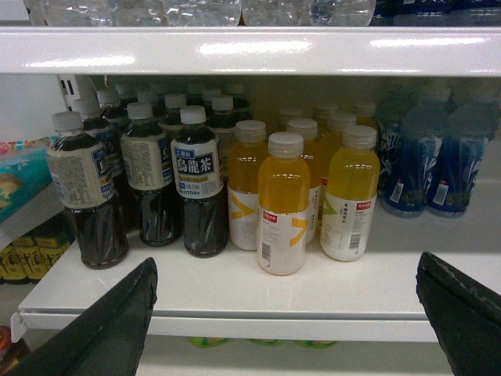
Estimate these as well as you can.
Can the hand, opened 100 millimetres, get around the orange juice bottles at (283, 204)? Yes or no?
Yes
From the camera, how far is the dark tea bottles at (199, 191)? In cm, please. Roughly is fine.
About 40 centimetres
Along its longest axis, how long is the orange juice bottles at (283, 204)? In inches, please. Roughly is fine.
About 7 inches
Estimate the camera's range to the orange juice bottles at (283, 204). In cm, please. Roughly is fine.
About 37 centimetres
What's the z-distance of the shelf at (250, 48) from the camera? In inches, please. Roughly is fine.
About 9 inches
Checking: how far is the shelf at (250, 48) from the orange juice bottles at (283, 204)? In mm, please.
About 188 millimetres
